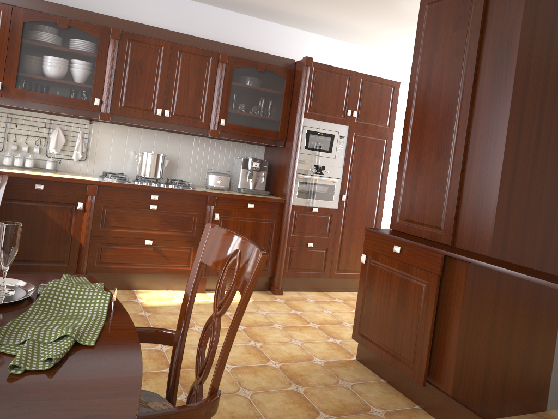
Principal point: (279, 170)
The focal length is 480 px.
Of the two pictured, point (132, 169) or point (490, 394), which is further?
point (132, 169)

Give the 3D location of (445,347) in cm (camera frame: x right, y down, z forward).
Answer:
(79, 84, 229)

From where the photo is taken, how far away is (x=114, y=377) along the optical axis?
707 mm

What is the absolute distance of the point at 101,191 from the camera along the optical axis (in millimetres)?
3521

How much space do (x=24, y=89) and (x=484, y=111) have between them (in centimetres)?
299

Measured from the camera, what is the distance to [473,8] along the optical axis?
2.52 meters

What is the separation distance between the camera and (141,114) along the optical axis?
3.72 m

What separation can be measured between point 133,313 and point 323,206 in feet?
6.18

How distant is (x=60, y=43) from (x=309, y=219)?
241 centimetres

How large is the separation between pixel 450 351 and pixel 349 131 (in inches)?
96.1

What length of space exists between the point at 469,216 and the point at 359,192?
81.5 inches

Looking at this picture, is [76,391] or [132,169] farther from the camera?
[132,169]

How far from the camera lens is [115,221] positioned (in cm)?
358

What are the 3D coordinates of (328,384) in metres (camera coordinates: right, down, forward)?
(0.26, 1.11, 2.50)

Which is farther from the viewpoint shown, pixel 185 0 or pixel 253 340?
pixel 185 0

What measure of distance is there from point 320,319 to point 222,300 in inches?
109

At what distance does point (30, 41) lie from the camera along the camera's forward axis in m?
3.38

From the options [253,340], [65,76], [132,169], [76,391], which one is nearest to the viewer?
[76,391]

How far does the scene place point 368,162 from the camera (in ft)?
14.7

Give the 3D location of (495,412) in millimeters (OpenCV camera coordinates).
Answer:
(1059, 1181, 2361)

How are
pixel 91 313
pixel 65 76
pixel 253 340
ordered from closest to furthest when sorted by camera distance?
pixel 91 313, pixel 253 340, pixel 65 76

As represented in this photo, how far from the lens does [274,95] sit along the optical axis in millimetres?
4179

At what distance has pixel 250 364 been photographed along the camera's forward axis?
2.62m
